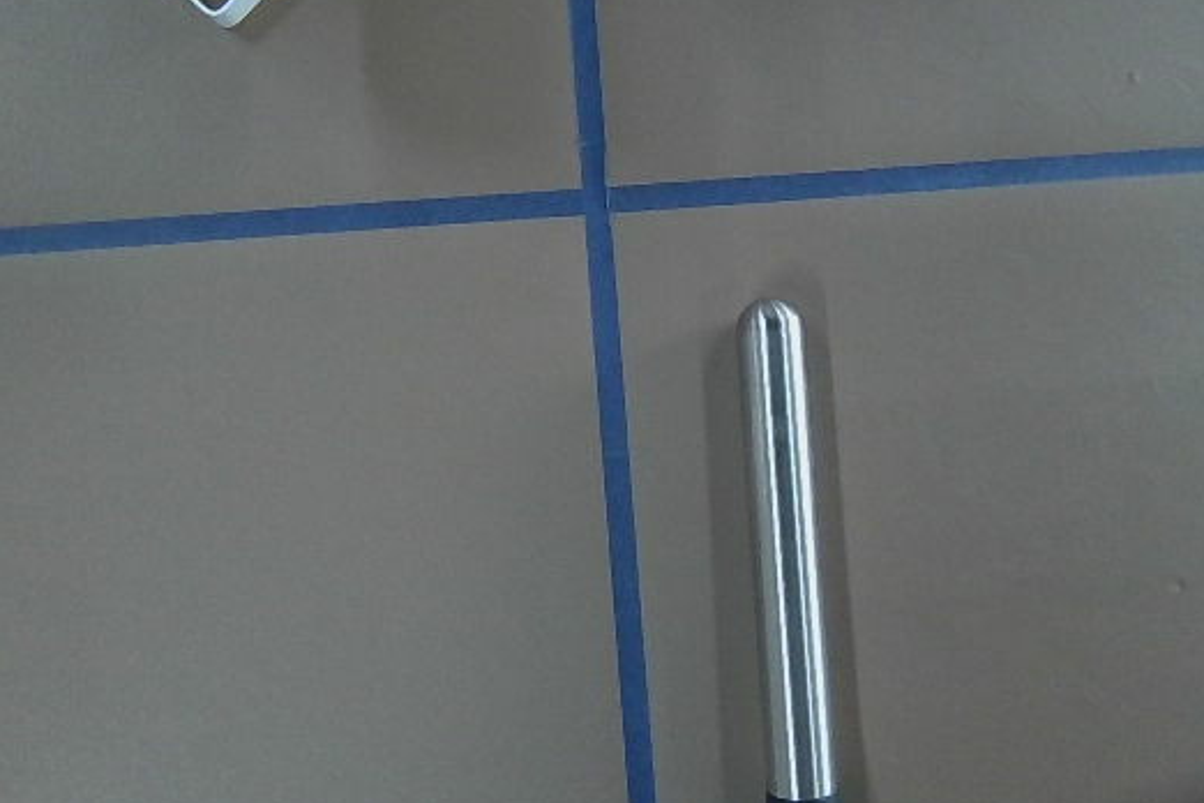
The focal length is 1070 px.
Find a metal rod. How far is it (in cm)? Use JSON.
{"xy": [769, 331], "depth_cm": 37.9}
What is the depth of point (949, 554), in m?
0.395
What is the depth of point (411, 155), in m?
0.390
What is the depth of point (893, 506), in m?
0.395
